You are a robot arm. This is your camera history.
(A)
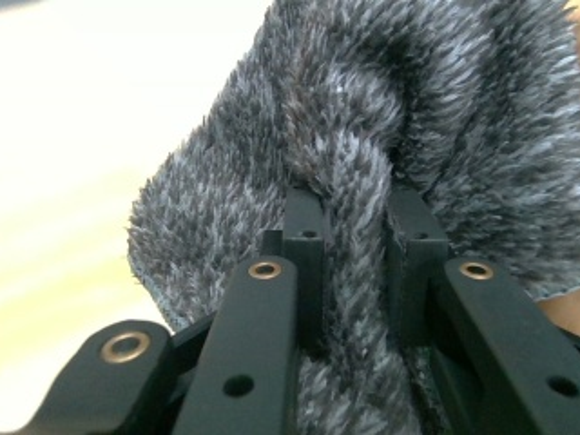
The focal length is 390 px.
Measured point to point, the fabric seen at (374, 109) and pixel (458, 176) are three centimetres apart.
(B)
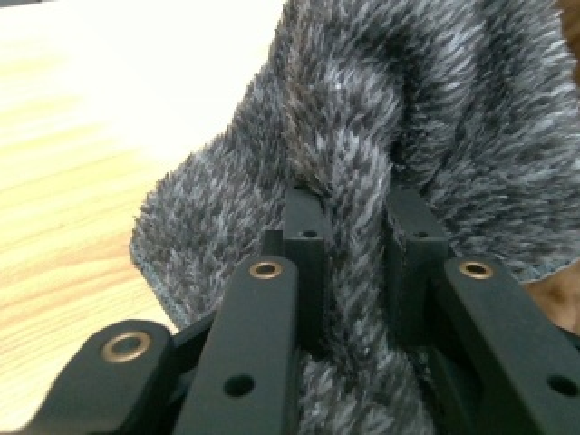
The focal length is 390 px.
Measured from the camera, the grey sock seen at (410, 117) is nine centimetres away.
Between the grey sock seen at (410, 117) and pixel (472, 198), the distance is three centimetres.
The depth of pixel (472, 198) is ten centimetres.
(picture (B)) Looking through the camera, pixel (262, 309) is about six centimetres away.
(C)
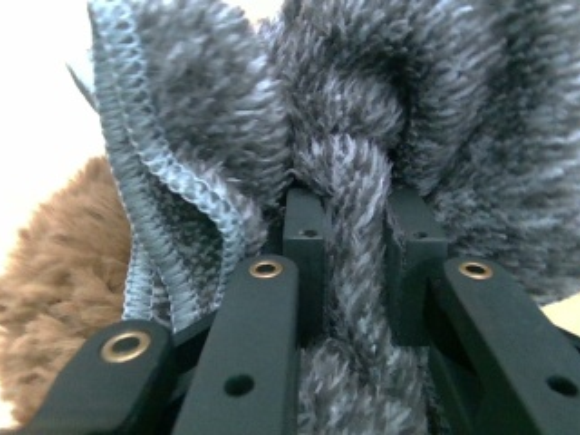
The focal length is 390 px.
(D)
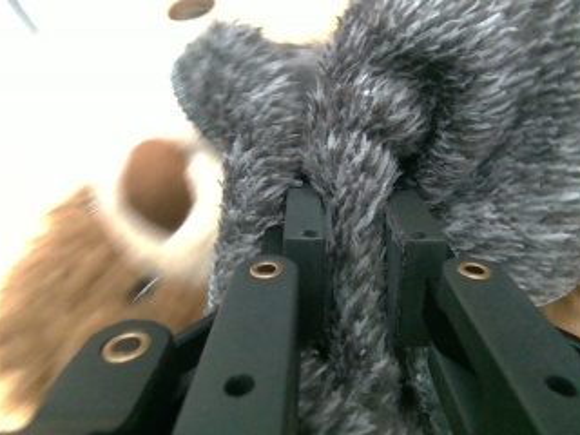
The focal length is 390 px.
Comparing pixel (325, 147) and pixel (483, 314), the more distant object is pixel (325, 147).
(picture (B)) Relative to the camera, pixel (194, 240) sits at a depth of twelve centimetres.
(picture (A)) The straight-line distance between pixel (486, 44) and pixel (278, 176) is seven centimetres.
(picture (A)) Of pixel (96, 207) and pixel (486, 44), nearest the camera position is pixel (486, 44).
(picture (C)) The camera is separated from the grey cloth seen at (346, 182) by nine centimetres.
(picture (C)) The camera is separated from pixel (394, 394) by nine centimetres.
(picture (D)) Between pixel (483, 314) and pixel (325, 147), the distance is five centimetres.
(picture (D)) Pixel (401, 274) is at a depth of eight centimetres.
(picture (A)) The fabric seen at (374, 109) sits nine centimetres from the camera.
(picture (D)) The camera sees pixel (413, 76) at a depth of nine centimetres.
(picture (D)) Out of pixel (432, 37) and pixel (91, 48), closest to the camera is pixel (432, 37).
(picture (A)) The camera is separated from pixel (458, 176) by ten centimetres.
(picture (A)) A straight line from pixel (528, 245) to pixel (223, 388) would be eight centimetres long.
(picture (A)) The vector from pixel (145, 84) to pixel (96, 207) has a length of ten centimetres.
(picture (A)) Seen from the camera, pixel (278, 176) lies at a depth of twelve centimetres.
